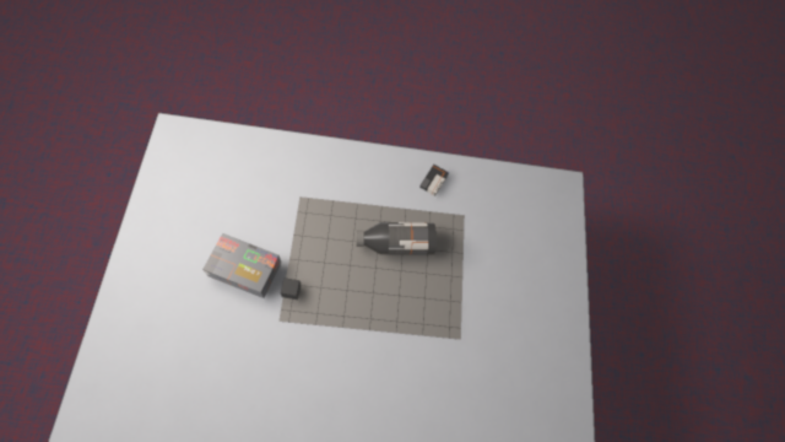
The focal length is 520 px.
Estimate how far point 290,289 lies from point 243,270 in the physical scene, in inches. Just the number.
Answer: 3.3
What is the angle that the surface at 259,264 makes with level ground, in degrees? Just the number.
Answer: 0
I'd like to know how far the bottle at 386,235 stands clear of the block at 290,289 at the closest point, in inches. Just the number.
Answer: 4.5
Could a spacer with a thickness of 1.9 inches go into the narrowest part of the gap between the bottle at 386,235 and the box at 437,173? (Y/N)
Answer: Y
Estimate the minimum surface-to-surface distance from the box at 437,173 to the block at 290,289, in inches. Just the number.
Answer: 11.6
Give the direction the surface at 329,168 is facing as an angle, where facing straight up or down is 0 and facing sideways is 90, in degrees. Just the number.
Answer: 0
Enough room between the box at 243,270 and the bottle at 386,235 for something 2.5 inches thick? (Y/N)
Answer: Y
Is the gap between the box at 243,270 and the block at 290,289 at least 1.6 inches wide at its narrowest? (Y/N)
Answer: N
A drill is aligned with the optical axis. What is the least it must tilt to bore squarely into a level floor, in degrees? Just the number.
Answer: 23
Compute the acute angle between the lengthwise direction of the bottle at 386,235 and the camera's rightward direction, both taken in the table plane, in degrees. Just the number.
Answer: 1
